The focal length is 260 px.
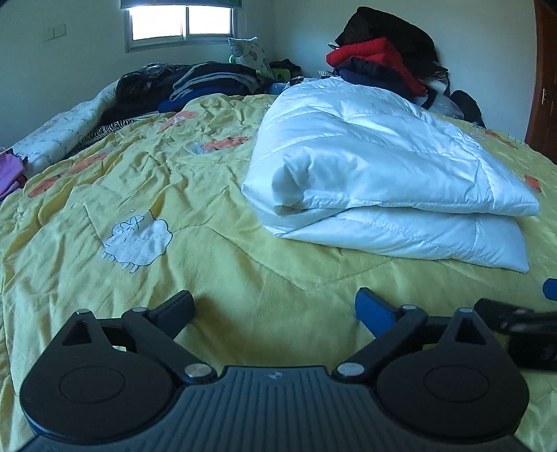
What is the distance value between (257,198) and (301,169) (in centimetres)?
3.4

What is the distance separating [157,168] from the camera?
29.4 cm

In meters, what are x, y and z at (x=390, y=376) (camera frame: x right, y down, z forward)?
(0.029, 0.036, 0.053)

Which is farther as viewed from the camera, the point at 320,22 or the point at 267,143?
the point at 320,22

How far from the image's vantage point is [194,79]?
65.7 centimetres

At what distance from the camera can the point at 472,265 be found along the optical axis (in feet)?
0.55

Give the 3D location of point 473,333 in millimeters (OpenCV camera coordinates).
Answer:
(71, 36, 68)

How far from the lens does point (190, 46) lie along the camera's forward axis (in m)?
1.74

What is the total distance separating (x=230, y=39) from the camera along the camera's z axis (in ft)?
5.66

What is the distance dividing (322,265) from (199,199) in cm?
13.5

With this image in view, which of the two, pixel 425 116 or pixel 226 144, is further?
pixel 226 144

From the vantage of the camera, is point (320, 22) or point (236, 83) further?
point (320, 22)

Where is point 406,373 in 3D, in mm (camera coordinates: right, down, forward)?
(34, 36, 54)

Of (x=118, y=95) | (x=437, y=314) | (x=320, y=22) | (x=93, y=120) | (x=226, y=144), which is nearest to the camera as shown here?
(x=437, y=314)

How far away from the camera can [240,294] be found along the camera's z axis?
0.509 feet

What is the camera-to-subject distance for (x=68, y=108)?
123.3cm

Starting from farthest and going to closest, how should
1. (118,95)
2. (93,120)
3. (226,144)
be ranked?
(118,95) > (93,120) > (226,144)

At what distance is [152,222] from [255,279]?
11.4cm

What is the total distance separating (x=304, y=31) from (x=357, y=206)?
2829 millimetres

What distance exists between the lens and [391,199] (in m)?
0.15

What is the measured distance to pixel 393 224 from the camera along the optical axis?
0.531 ft

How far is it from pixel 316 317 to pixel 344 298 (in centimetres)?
2.2

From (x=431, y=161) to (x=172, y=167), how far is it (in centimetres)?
28.4
